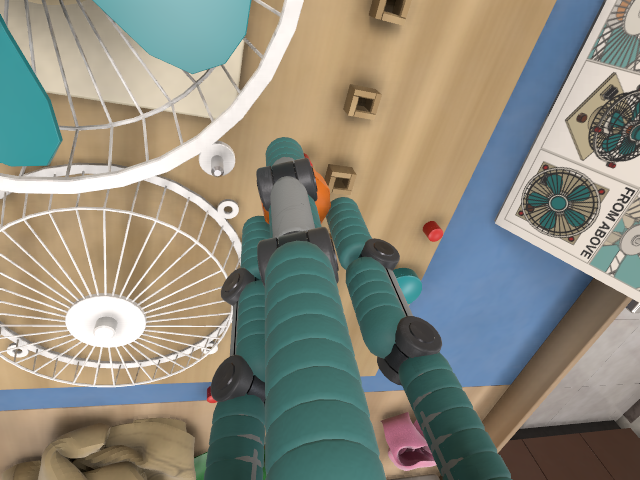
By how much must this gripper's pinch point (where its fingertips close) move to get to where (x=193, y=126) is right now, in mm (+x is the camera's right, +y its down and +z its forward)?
(-86, -75, 132)

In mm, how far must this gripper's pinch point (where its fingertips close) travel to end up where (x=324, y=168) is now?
185

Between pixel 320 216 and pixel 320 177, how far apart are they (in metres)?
0.018

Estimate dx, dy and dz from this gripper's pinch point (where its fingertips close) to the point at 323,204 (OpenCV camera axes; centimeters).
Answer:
(1.1, -0.4, 0.1)

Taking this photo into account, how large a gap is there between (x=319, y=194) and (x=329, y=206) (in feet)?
0.040

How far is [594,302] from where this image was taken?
1.781 feet

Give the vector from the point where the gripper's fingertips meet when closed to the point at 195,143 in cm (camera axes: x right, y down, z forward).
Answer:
(-5.1, -3.6, 2.3)

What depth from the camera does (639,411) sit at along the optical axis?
298.4cm

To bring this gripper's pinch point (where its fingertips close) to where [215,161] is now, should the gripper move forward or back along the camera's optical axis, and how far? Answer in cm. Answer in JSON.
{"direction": "forward", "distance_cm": 2.3}

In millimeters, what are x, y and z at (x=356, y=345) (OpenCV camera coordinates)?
(46, 132, 506)

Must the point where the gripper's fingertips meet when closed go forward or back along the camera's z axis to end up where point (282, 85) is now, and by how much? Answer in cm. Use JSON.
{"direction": "forward", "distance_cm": 12.9}

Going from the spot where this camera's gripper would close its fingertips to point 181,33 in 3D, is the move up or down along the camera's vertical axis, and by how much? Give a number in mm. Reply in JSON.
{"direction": "up", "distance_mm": 72}

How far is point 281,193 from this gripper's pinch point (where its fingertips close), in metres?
0.055

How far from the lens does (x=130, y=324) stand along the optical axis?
0.340 meters

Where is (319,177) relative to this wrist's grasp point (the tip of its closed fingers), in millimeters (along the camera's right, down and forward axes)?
(9, -17, 7)

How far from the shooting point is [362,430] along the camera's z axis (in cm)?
5.4

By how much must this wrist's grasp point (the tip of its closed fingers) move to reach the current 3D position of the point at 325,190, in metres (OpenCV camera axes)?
(0.012, -0.011, 0.003)

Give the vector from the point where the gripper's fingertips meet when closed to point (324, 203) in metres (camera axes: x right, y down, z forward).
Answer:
(0.011, -0.005, 0.001)

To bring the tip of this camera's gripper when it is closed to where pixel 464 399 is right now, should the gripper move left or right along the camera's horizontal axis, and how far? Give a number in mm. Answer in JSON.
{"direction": "right", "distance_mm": 49}
